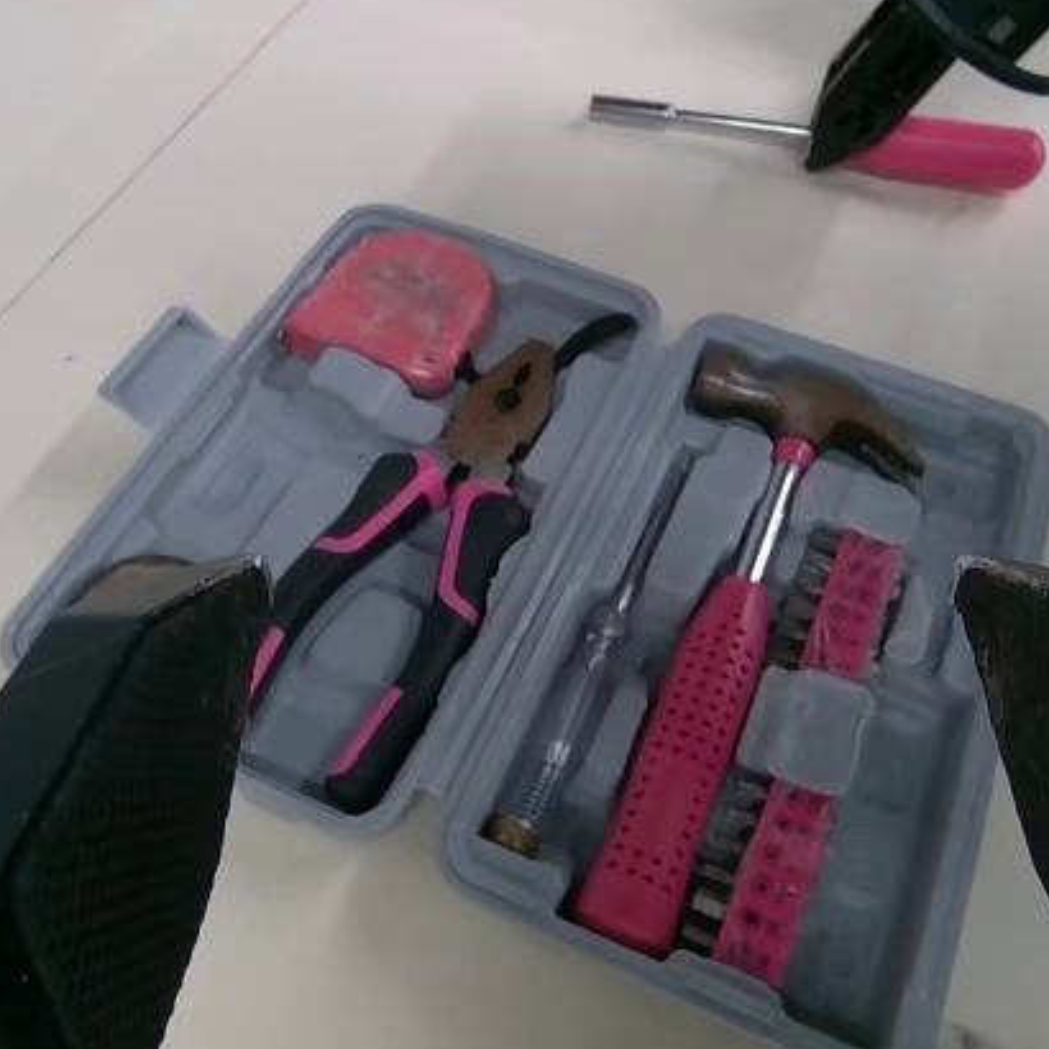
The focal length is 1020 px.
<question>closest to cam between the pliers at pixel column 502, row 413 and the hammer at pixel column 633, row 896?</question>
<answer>hammer</answer>
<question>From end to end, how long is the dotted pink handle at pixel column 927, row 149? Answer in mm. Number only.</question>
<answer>62</answer>
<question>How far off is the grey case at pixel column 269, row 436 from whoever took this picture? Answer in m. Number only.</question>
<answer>0.318</answer>
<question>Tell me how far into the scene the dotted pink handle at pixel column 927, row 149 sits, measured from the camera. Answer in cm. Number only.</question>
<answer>38.8</answer>
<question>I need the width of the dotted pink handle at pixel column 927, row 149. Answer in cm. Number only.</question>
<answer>2.4</answer>
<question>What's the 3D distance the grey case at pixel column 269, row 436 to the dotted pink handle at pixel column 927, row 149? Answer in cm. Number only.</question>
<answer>27.0</answer>
